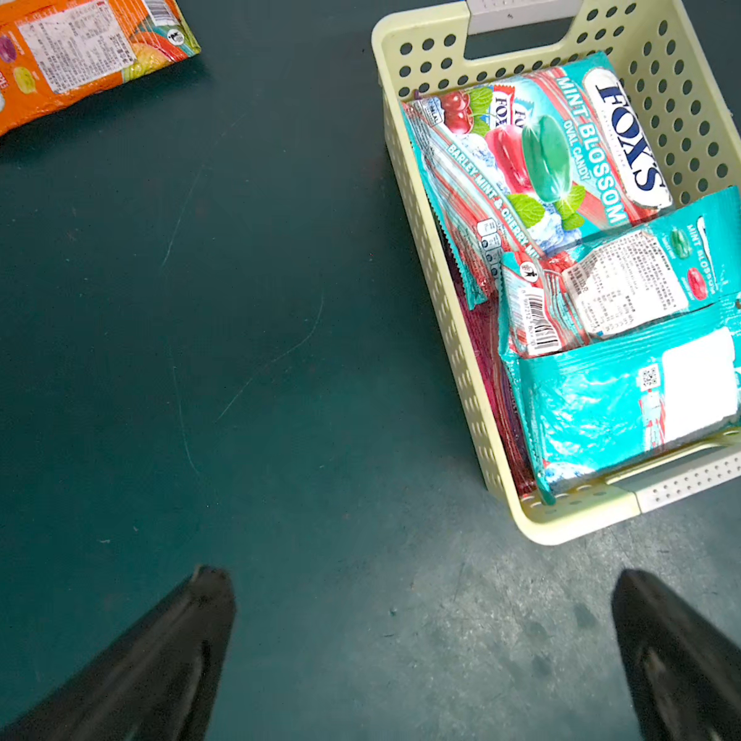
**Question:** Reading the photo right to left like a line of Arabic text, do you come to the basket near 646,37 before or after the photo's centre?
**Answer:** before

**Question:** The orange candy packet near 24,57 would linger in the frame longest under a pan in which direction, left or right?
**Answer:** left

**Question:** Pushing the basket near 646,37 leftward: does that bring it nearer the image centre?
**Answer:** yes

